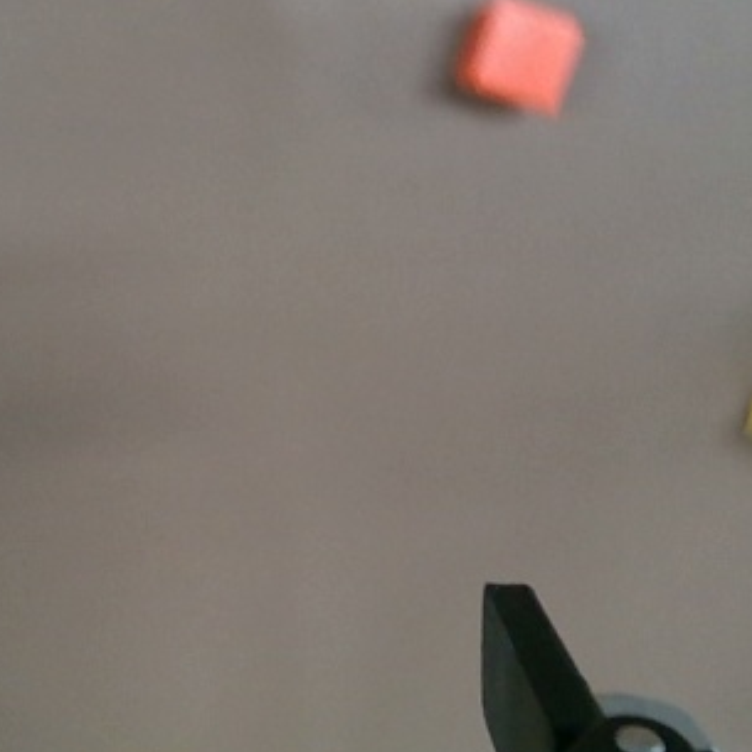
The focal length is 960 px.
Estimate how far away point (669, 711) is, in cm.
64.6
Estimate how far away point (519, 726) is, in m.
0.130
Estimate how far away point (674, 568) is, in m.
0.630
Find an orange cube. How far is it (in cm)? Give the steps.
Position in the image: (523, 48)
Edge pixels: (469, 36), (572, 71)
Apparent span = sqrt((572 - 469)^2 + (71 - 36)^2) = 109 px
Real span: about 5.9 cm
Distance from the camera = focal length * real span / apparent span = 960 * 5.9 / 109 = 52.0 cm
